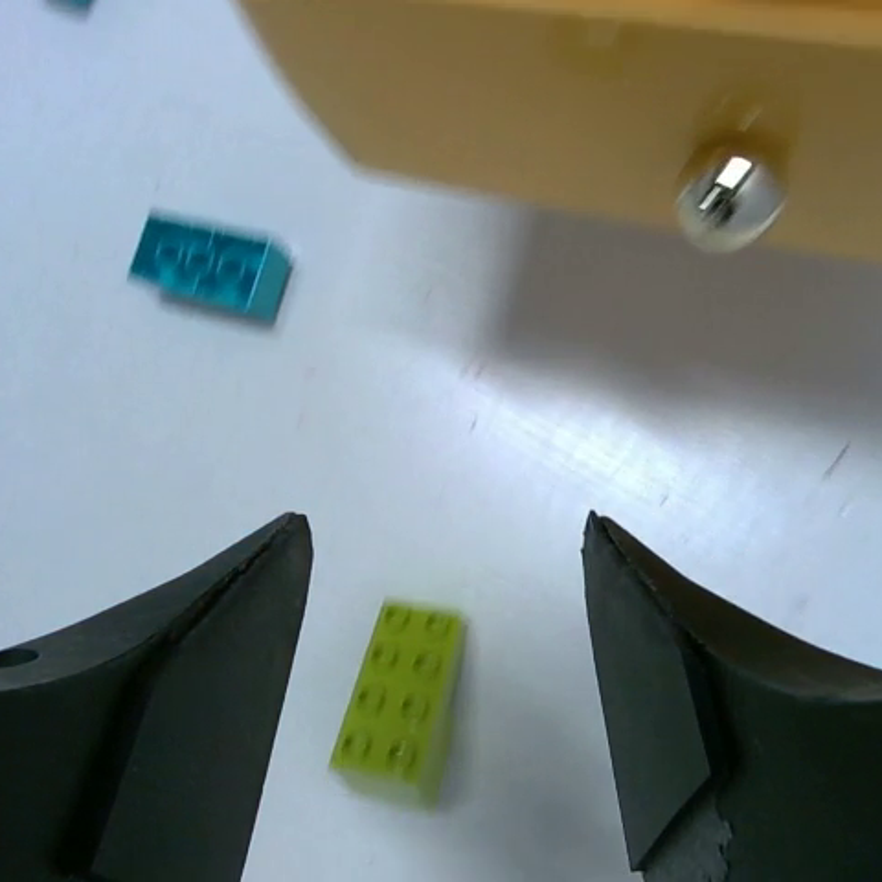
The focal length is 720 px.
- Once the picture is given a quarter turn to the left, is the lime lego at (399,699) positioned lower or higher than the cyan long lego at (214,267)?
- Higher.
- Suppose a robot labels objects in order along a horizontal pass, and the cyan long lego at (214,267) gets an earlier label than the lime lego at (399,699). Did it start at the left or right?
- Left.
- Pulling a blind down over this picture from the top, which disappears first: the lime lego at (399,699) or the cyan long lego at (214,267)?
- The cyan long lego.
